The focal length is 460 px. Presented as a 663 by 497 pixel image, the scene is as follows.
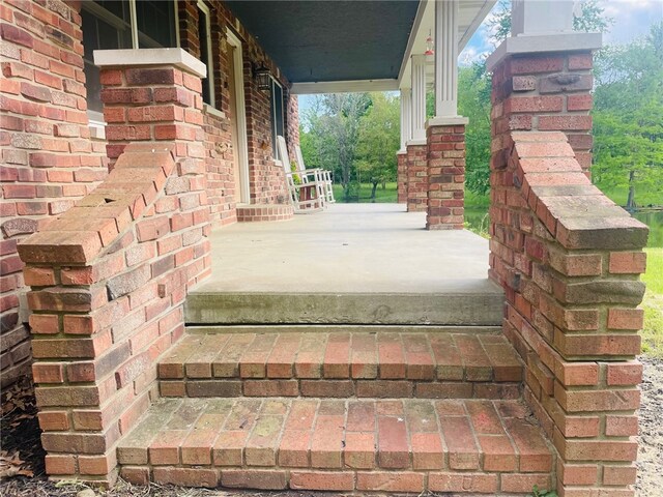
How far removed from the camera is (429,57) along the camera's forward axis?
26.1ft

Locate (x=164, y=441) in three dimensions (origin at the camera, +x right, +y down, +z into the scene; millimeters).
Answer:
(-552, 638, 1503)

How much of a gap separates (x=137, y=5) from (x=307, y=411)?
384 cm

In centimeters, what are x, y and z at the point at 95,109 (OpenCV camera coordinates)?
(-168, -99, 324)

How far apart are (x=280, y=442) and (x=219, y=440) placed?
0.67 ft

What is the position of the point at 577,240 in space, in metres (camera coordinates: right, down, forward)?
(0.70, -0.02, 1.30)

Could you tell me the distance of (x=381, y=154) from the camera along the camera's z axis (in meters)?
24.2

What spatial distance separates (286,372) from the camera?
1.73m

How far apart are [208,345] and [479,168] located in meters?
21.1

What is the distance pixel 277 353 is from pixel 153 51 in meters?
1.30

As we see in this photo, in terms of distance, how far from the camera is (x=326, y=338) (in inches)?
76.2

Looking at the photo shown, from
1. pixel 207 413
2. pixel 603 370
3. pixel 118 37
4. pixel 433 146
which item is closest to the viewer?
pixel 603 370

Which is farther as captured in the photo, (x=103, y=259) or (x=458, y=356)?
(x=458, y=356)

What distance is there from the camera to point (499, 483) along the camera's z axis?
1.41 metres

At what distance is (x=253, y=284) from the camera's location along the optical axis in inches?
84.6

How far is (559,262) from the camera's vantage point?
1368 millimetres

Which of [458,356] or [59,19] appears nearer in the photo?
[458,356]

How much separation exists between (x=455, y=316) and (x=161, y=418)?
1232 millimetres

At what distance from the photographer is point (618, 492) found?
4.43ft

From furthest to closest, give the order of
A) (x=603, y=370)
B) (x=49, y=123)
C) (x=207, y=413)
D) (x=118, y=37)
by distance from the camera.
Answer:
(x=118, y=37) > (x=49, y=123) > (x=207, y=413) > (x=603, y=370)

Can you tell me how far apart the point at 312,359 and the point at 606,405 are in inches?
38.1

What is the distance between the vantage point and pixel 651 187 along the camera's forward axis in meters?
17.5

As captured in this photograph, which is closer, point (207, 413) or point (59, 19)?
point (207, 413)
